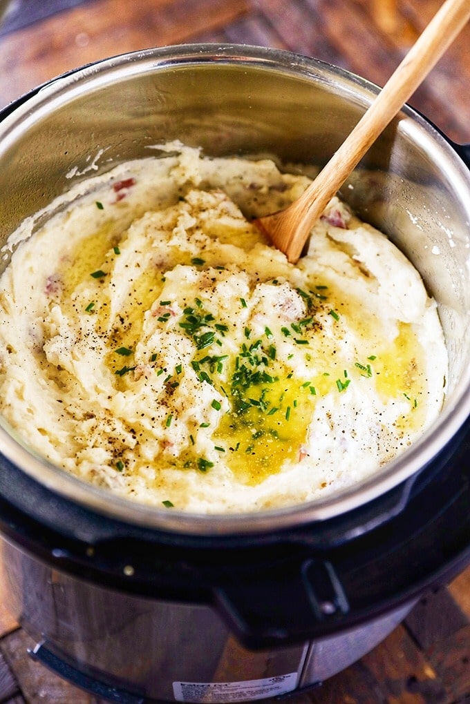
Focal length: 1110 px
lens-to-pot handle at pixel column 284, row 604 distance (millimeters):
520
camera depth of the spot at pixel column 190, row 482 (millimeters):
618
the spot at pixel column 171, row 382 camera distance (millimeters):
661
estimated depth of the spot at pixel column 175, row 235 (millimeters):
729
